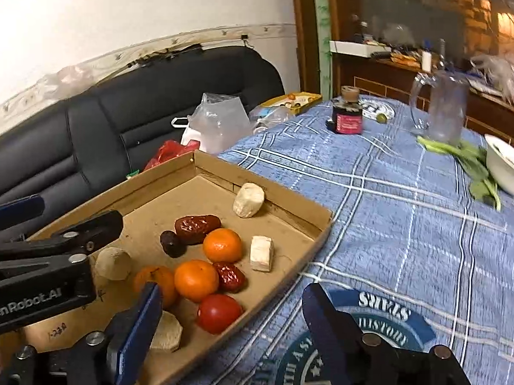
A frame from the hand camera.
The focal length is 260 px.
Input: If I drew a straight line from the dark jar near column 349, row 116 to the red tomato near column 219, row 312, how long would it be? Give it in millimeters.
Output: 398 millimeters.
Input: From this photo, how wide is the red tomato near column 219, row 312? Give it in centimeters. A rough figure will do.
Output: 3 centimeters.
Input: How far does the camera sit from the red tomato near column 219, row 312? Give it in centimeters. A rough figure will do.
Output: 17 centimeters.
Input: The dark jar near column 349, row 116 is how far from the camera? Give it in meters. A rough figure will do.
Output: 0.40 meters.
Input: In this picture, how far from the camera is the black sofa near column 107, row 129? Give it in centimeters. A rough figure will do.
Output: 90 centimeters.
